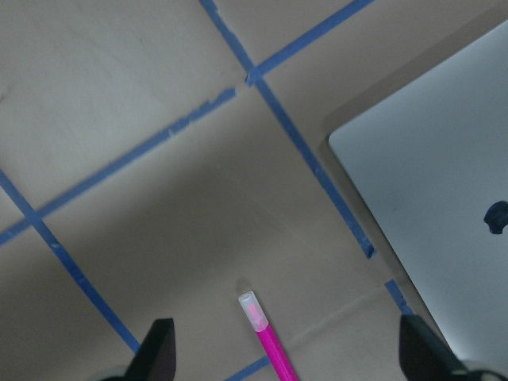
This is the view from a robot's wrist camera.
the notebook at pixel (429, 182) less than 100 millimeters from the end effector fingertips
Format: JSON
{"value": false}
